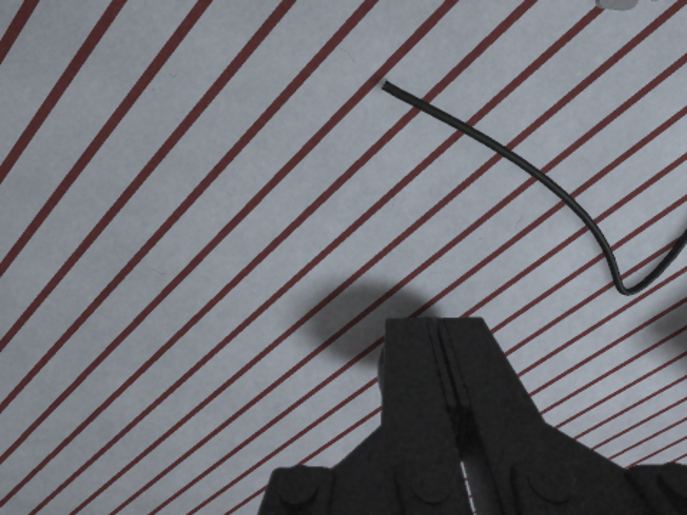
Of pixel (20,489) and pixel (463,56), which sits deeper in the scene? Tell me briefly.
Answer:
Comparing how far pixel (20,489) and pixel (463,56) are from the camera, the farther is pixel (20,489).
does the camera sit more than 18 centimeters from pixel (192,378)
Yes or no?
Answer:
yes
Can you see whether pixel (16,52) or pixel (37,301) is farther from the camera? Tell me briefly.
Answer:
Of pixel (16,52) and pixel (37,301), the one farther from the camera is pixel (37,301).
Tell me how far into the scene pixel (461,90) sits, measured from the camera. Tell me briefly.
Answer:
The range from the camera to pixel (461,90) is 18.4 centimeters.
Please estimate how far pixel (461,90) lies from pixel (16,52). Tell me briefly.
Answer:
Pixel (461,90) and pixel (16,52) are 20.1 centimeters apart.
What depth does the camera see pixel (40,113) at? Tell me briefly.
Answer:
The camera is separated from pixel (40,113) by 18.7 centimeters.
